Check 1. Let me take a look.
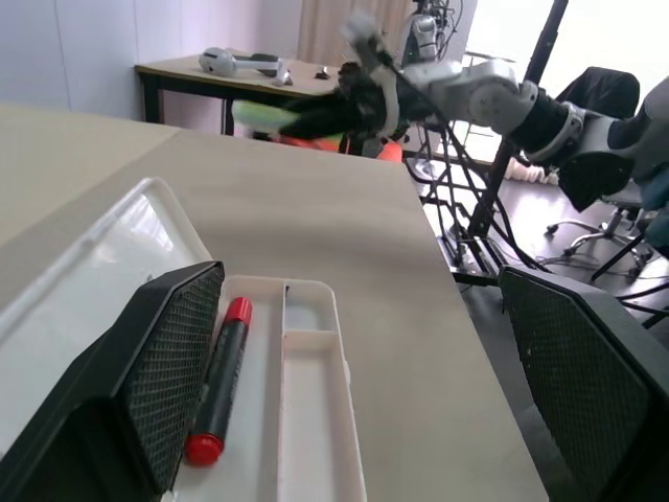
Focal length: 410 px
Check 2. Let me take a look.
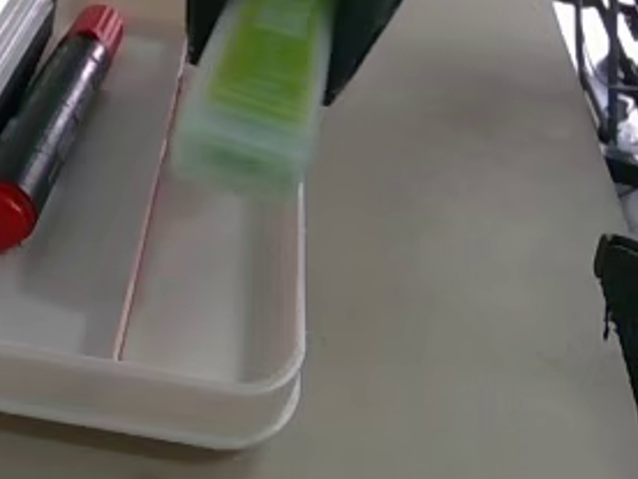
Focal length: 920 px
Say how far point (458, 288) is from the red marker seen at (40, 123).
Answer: The distance from point (458, 288) to the red marker seen at (40, 123) is 116 mm.
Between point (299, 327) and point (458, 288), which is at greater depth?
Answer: Looking at point (299, 327) and point (458, 288), the one further back is point (458, 288).
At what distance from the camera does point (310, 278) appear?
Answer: Point (310, 278) sits 222 mm from the camera.
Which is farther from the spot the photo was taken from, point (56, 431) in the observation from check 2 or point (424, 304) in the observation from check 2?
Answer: Between point (56, 431) in the observation from check 2 and point (424, 304) in the observation from check 2, the more distant from the lens is point (424, 304) in the observation from check 2.
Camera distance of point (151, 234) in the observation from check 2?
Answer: Measured from the camera, point (151, 234) in the observation from check 2 is 228 mm away.
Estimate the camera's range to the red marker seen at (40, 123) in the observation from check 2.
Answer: Along the camera's viewing axis, the red marker seen at (40, 123) in the observation from check 2 is 234 mm out.
